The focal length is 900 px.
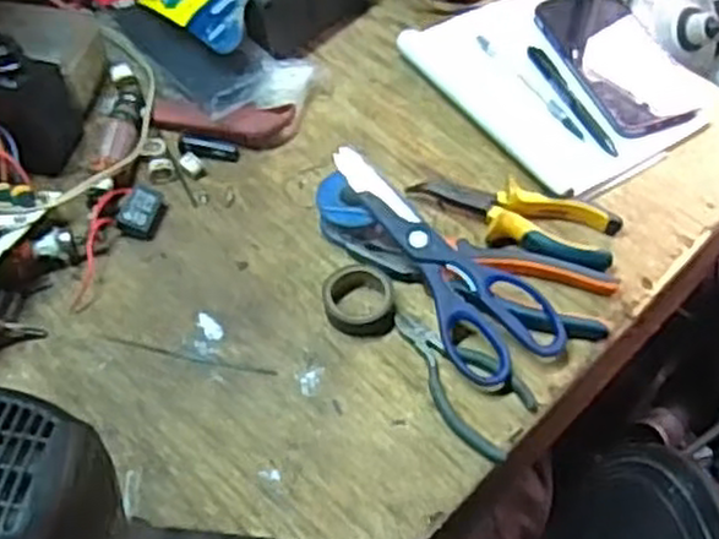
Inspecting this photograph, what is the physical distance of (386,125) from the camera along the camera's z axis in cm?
73.3

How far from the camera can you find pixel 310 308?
0.64m

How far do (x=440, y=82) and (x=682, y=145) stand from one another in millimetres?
203

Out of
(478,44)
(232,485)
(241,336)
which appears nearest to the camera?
(232,485)

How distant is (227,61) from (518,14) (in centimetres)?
25.6

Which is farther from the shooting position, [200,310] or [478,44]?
[478,44]

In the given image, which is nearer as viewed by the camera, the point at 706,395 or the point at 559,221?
the point at 559,221

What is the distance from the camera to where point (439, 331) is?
621 mm

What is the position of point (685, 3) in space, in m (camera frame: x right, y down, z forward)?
(0.319, -0.261, 0.864)

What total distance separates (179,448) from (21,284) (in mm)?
173

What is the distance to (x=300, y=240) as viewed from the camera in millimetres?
675

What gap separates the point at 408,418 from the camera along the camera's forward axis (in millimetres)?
596

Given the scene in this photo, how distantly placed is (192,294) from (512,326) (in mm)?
230

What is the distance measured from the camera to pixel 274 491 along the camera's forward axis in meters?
0.57

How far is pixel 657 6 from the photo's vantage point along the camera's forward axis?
85.8 cm

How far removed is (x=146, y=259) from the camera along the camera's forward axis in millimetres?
670

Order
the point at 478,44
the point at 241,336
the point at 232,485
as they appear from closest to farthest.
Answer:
1. the point at 232,485
2. the point at 241,336
3. the point at 478,44

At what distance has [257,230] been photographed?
683 mm

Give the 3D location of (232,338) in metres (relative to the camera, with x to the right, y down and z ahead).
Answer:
(-0.089, 0.049, 0.636)

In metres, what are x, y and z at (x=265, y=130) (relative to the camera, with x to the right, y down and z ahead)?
(-0.075, -0.111, 0.719)

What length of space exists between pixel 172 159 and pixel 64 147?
83 mm

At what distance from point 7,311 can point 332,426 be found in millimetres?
246

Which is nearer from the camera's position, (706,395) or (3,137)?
(3,137)
